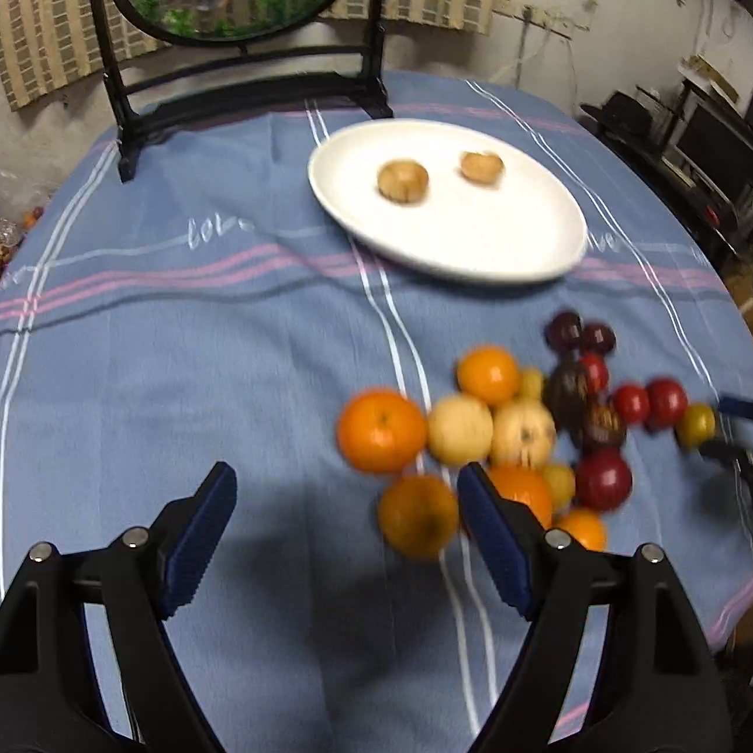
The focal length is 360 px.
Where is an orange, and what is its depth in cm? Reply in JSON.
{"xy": [382, 428], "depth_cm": 16.3}
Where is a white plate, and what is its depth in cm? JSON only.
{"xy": [519, 230], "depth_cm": 27.9}
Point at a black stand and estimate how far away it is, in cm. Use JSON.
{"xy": [366, 90], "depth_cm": 38.5}
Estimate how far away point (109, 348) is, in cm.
21.2
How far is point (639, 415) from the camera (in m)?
0.180
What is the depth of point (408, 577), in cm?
15.5
